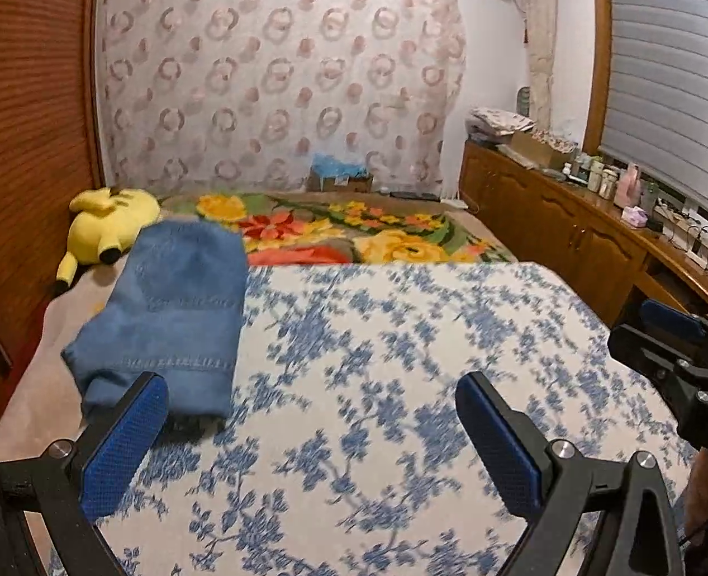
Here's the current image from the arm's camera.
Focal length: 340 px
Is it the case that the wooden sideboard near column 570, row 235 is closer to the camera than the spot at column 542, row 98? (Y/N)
Y
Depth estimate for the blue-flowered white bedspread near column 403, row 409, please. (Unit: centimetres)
From the lens, the blue-flowered white bedspread near column 403, row 409 is about 29.0cm away.
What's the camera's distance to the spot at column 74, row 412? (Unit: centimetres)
The spot at column 74, row 412 lies at roughly 42.2cm from the camera.
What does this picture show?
A bedroom seen from a robot gripper, with folded denim on a flower-patterned cloth, a yellow plush toy behind it and a long wooden cabinet to the right.
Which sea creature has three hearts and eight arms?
The octopus
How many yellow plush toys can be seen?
Just one
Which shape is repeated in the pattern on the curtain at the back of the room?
Circles
